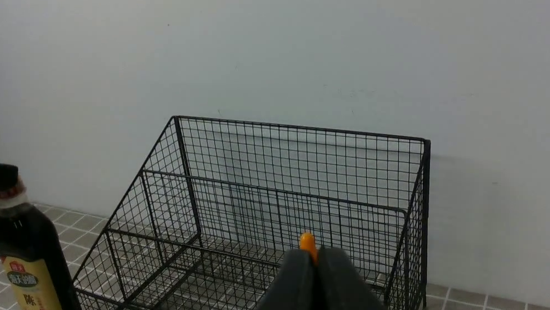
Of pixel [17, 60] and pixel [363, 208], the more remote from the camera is pixel [17, 60].
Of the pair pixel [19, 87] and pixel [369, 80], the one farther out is pixel [19, 87].
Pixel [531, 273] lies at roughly 0.621 m from the camera.
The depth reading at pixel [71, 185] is 1.026 m.
